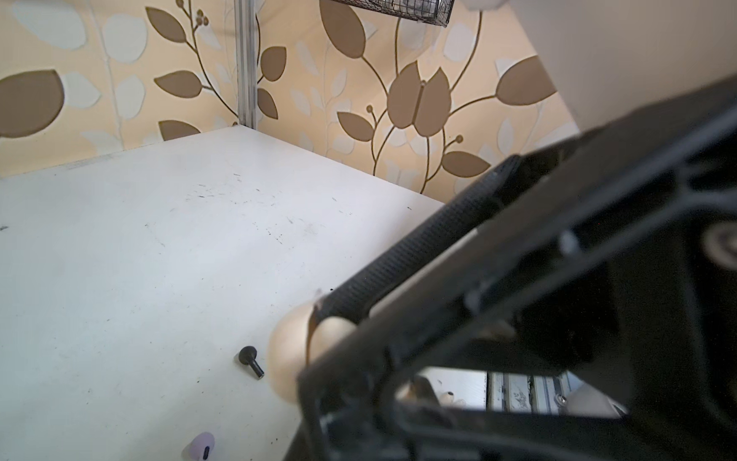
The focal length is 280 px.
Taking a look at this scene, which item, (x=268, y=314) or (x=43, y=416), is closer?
(x=43, y=416)

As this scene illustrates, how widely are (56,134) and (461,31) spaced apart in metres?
0.745

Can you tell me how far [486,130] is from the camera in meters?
0.621

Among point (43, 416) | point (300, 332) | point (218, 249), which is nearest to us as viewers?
point (300, 332)

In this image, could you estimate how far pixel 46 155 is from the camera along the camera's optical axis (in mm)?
479

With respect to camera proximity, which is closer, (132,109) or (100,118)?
(100,118)

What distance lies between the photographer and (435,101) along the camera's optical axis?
2.095 feet

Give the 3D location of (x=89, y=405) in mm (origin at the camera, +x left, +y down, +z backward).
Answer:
(218, 128, -226)

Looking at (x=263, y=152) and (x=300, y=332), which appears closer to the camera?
(x=300, y=332)

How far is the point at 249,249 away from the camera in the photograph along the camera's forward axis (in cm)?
40.1

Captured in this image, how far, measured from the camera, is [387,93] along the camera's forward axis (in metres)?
0.673

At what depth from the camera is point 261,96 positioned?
81.1cm

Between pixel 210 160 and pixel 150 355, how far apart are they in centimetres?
42.7

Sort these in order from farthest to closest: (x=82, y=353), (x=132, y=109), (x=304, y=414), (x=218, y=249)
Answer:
(x=132, y=109)
(x=218, y=249)
(x=82, y=353)
(x=304, y=414)

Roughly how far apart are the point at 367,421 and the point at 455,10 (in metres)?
0.694

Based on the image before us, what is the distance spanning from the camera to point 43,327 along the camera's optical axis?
0.870 feet

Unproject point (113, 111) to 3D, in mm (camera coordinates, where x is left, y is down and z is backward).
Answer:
(477, -208, -544)

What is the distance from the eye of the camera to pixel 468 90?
0.604m

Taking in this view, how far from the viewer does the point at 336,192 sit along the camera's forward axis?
0.587 meters

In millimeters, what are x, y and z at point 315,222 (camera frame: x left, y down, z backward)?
(89, -13, -486)

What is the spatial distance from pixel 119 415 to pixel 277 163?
49.9 centimetres

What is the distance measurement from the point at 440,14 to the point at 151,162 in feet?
1.927

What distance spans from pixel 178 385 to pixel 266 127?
73.9cm
